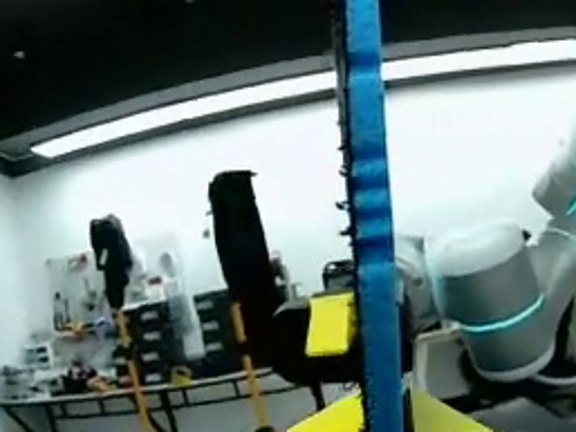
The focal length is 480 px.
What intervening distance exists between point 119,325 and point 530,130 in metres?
3.213

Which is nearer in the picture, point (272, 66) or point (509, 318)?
point (509, 318)

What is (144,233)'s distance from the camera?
341.5cm

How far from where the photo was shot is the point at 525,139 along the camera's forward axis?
3241 millimetres

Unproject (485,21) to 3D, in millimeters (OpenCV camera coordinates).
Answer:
(1397, -1456, 3055)

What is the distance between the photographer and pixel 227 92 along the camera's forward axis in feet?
10.298

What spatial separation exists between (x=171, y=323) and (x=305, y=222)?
1146mm

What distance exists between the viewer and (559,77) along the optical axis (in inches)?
130.63

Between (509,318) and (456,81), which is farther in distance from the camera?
(456,81)

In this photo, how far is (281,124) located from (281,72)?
1.553 feet

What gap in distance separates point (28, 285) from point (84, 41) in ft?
6.427

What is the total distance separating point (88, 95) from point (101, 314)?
5.288 feet

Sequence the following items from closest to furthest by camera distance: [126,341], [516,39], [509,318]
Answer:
[509,318], [126,341], [516,39]

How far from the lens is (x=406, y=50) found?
10.061 ft

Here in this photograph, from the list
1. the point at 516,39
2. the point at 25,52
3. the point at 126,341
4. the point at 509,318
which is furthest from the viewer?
the point at 25,52

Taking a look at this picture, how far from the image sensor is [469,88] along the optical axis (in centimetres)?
338.2

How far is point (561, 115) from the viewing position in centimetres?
325.4

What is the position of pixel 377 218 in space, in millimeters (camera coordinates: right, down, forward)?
(14, 0, 76)

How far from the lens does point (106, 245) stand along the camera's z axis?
2681 millimetres

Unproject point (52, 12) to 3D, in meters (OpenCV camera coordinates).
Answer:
(-1.761, -1.407, 2.878)

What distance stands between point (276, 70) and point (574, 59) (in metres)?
2.505

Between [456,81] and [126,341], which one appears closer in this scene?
[126,341]

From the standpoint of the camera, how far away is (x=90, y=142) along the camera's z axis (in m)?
3.353
